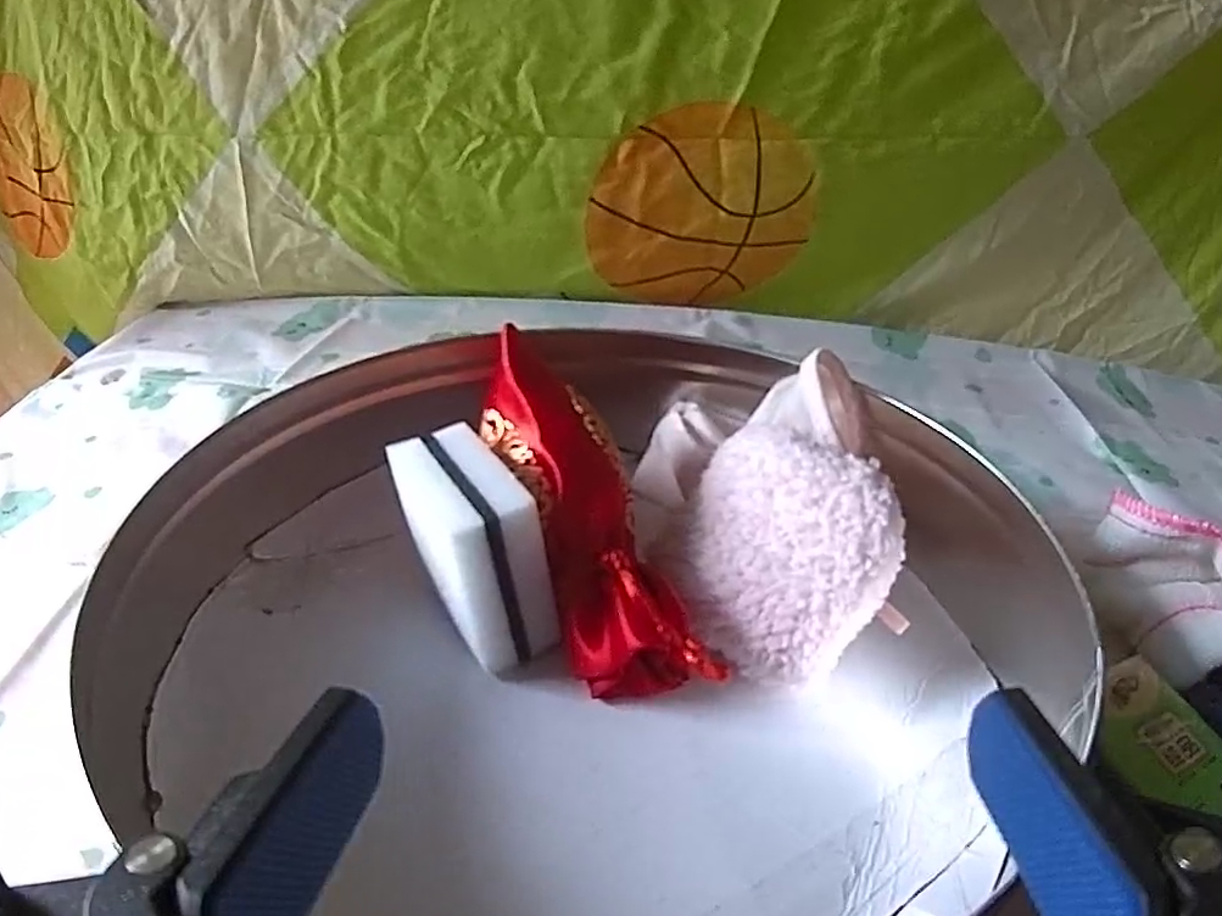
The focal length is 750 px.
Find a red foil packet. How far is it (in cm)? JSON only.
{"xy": [629, 636], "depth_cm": 19.9}
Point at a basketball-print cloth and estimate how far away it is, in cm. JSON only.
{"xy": [1061, 4], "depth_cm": 35.4}
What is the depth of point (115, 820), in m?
0.109
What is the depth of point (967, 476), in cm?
23.5
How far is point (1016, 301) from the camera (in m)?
0.501
